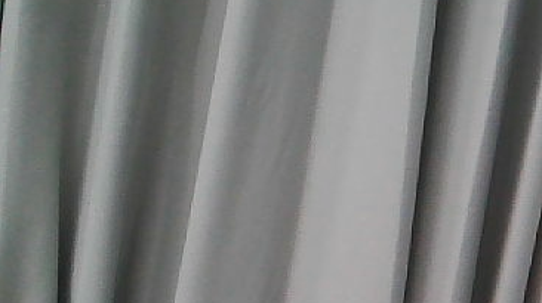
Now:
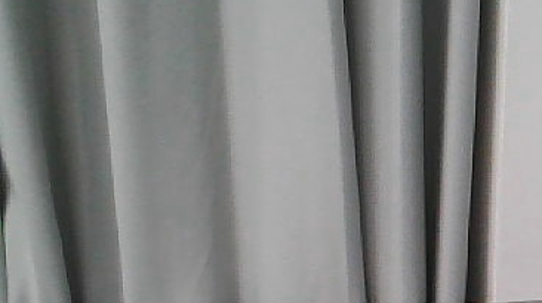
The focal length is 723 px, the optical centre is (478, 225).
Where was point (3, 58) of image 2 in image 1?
[101, 219]
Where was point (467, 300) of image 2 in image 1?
out of view
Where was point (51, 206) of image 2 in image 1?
out of view
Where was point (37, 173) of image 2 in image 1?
out of view
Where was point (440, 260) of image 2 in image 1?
out of view
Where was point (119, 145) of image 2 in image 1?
out of view
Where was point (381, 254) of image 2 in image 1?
out of view
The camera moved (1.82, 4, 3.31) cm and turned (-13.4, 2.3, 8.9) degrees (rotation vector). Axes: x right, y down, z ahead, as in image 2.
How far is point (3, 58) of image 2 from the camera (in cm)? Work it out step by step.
Same point in image 1: (101, 219)
Lens distortion: too large to triangulate
Depth by eye ≈ 67.7 cm
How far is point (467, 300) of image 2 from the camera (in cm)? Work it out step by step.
Same point in image 1: out of view, so can't triangulate
Depth by eye ≈ 88.1 cm
